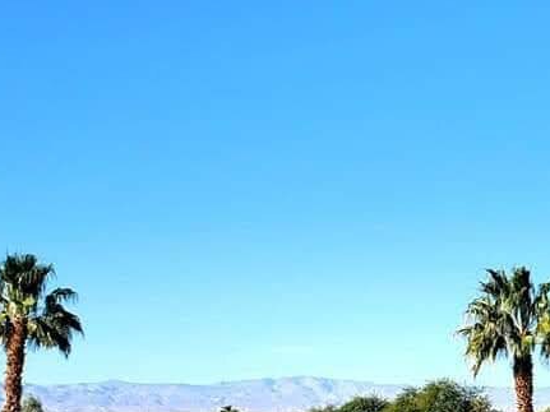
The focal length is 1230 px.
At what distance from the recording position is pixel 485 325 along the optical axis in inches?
1478

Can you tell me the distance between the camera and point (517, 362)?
37.6 meters

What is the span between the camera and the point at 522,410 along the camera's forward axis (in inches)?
1470

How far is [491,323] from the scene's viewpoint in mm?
37539

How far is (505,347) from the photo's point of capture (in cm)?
3751

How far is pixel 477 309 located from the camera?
124 ft

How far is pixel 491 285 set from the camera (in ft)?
124

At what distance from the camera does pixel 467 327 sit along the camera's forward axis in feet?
124
